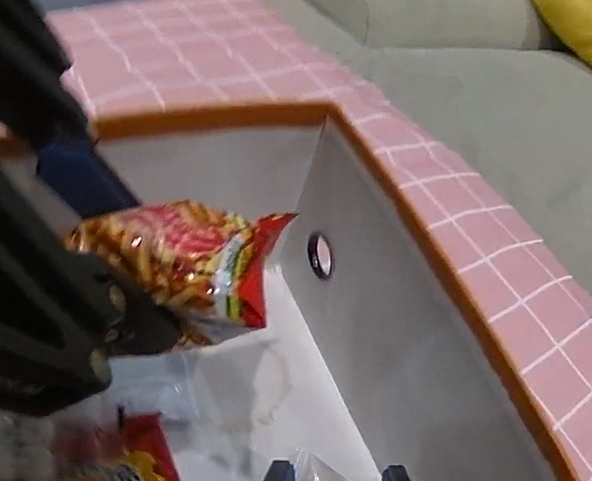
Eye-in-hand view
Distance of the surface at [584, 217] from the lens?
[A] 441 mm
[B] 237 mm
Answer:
[A] 441 mm
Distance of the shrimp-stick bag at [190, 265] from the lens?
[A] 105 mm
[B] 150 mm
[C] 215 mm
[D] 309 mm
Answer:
[B] 150 mm
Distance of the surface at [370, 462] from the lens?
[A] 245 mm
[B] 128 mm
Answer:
[A] 245 mm
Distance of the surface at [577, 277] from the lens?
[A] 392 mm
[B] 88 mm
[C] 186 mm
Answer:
[A] 392 mm
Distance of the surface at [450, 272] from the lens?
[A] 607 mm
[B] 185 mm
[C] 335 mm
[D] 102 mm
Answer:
[B] 185 mm
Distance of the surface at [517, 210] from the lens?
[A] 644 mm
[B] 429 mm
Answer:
[B] 429 mm
